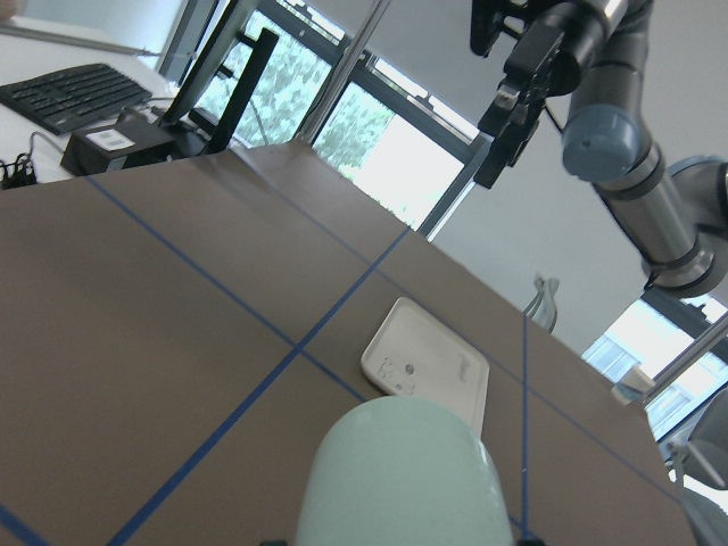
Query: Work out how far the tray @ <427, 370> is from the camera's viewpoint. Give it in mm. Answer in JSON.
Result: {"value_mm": 903}
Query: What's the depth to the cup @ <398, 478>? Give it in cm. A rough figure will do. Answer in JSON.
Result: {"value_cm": 15}
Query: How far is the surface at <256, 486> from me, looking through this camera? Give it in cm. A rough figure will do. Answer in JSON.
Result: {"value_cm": 53}
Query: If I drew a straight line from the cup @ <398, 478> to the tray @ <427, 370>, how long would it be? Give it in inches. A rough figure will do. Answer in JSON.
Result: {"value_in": 30}
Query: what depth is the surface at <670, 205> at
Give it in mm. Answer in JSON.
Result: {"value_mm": 628}
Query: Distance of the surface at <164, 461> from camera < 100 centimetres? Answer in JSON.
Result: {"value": true}
